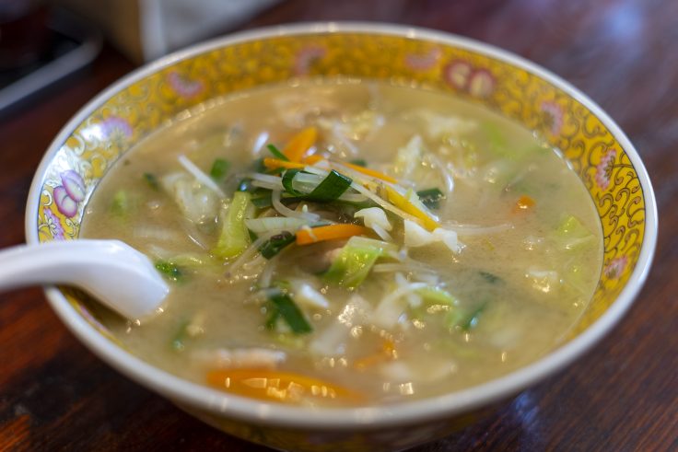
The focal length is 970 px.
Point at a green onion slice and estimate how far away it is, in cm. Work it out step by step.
Location: (288, 314)
Opposite edges: (270, 296), (308, 332)
Apparent size = sqrt((308 - 270)^2 + (332 - 296)^2) = 52 px
Physical size ≈ 1.8 cm
Distance from the camera = focal length * physical size / apparent size = 970 * 1.8 / 52 = 33.6 cm
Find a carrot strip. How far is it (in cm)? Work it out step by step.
Location: (276, 385)
Opposite edges: (206, 377), (361, 396)
Apparent size = sqrt((361 - 206)^2 + (396 - 377)^2) = 156 px
Physical size ≈ 5.1 cm
Distance from the camera = focal length * physical size / apparent size = 970 * 5.1 / 156 = 31.7 cm
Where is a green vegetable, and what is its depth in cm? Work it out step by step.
Location: (356, 261)
Opposite edges: (328, 282), (381, 241)
Apparent size = sqrt((381 - 328)^2 + (282 - 241)^2) = 67 px
Physical size ≈ 2.4 cm
Distance from the camera = focal length * physical size / apparent size = 970 * 2.4 / 67 = 34.7 cm
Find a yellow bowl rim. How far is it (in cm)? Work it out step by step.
Location: (344, 413)
Opposite edges: (49, 289), (652, 257)
Apparent size = sqrt((652 - 49)^2 + (289 - 257)^2) = 604 px
Physical size ≈ 18.4 cm
Distance from the camera = focal length * physical size / apparent size = 970 * 18.4 / 604 = 29.5 cm
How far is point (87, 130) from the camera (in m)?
0.40
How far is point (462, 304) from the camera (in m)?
0.35
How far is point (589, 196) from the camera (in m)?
0.39
